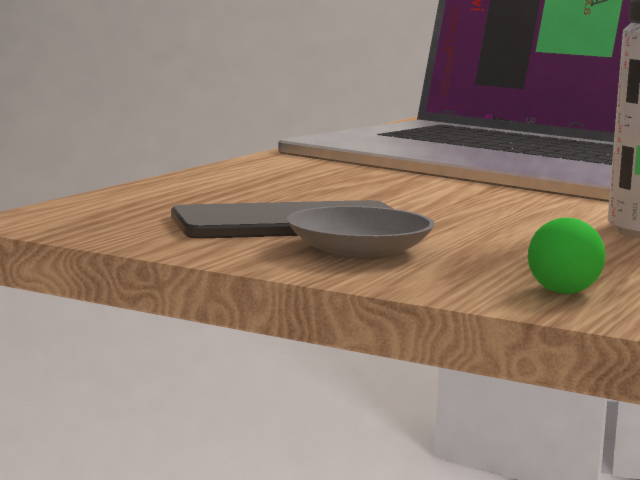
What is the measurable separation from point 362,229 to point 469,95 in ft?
1.701

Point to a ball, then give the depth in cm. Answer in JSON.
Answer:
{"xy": [566, 255], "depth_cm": 62.2}

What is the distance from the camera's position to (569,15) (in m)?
1.182

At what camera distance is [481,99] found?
1.230 meters

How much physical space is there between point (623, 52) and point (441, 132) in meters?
0.398

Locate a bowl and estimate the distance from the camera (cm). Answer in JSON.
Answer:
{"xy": [360, 225], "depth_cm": 75.7}

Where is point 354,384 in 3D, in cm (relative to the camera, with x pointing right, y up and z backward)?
(7.3, -30.5, -259.2)

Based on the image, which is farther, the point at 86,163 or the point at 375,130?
the point at 86,163

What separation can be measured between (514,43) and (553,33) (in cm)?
4.2

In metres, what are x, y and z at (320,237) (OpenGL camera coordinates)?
(0.000, 0.001, -0.691)

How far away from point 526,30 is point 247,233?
55.6cm

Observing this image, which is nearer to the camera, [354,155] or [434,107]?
[354,155]

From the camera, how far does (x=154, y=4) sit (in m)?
3.817

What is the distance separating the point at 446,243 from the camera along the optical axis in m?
0.754

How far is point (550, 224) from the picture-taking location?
635 mm

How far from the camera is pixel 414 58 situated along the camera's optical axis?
3.683m

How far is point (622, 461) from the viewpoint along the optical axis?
2140 millimetres

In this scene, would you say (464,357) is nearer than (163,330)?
Yes

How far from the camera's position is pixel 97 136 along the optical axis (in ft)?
12.951
